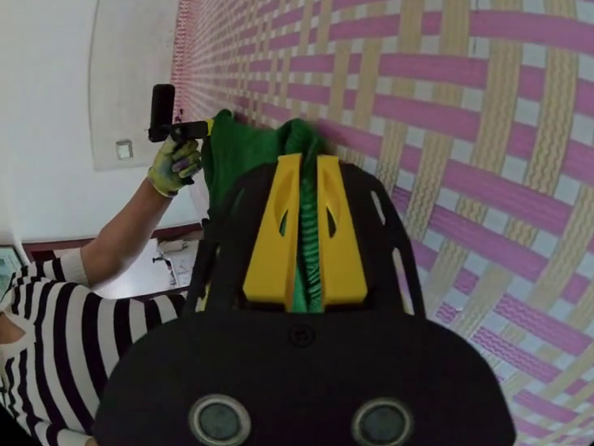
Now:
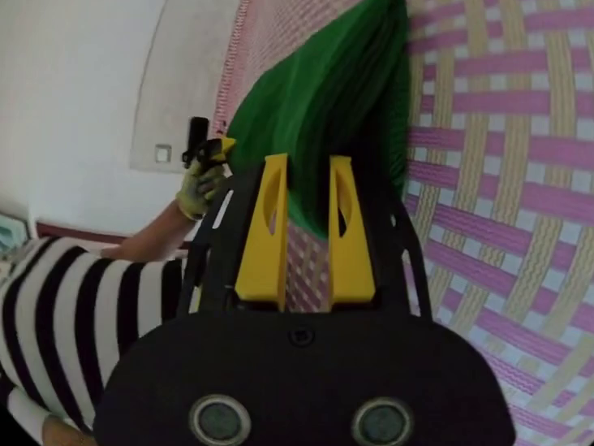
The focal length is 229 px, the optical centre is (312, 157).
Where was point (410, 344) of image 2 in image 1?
on the gripper
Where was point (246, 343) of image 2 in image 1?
on the gripper
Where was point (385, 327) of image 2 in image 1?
on the gripper
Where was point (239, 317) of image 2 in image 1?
on the gripper
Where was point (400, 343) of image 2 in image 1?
on the gripper
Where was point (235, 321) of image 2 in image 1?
on the gripper
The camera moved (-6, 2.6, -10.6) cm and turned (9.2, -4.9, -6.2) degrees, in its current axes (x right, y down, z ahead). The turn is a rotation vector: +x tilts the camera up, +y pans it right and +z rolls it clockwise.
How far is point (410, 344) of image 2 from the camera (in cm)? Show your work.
Match in image 1: it moves with the camera, so can't triangulate
Depth by eye: about 4.1 cm
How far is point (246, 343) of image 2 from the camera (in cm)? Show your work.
Match in image 1: it moves with the camera, so can't triangulate
Depth by eye: about 4.1 cm
